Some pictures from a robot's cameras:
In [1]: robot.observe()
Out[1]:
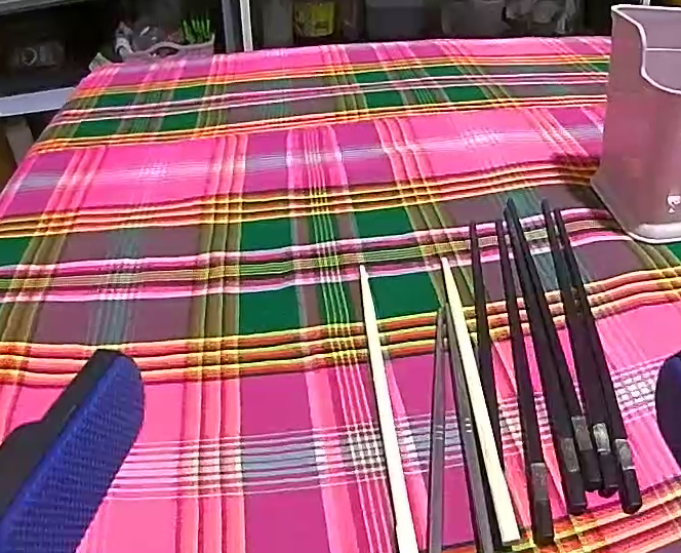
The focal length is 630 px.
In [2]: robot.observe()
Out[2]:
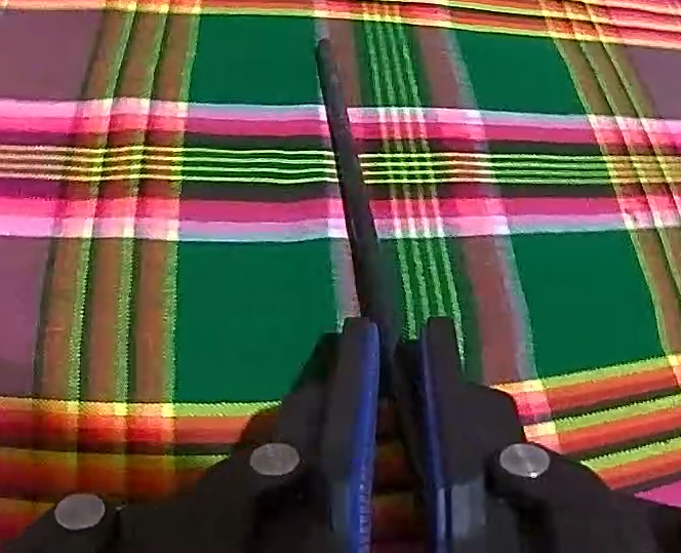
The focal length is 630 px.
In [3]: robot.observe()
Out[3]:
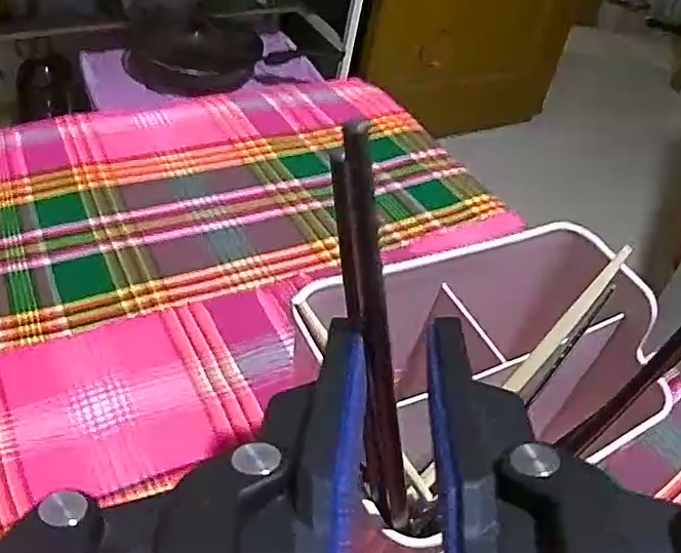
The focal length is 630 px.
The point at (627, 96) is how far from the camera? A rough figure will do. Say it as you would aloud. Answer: two thousand five hundred millimetres
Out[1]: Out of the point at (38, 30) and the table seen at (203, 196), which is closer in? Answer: the table seen at (203, 196)
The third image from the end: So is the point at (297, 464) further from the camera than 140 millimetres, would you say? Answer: yes
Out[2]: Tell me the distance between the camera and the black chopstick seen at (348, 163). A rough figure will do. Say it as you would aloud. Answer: one hundred fifty-three millimetres
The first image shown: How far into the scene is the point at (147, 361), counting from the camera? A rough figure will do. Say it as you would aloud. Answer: three hundred thirty-six millimetres
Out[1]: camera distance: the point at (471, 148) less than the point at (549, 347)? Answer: no
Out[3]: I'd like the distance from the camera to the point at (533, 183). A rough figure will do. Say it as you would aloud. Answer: one thousand eight hundred fifty-one millimetres
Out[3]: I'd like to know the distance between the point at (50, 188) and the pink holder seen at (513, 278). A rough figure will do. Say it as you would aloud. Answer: three hundred forty-nine millimetres
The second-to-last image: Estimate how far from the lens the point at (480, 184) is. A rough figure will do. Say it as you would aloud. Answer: one hundred fifty-seven millimetres
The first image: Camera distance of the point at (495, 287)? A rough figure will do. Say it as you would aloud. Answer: three hundred sixty-nine millimetres
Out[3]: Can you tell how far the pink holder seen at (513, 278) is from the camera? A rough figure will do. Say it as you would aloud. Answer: two hundred eighty-three millimetres
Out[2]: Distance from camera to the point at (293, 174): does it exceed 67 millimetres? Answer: yes
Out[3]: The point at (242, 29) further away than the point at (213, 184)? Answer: yes
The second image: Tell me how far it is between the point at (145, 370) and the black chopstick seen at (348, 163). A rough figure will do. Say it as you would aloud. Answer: seventy millimetres
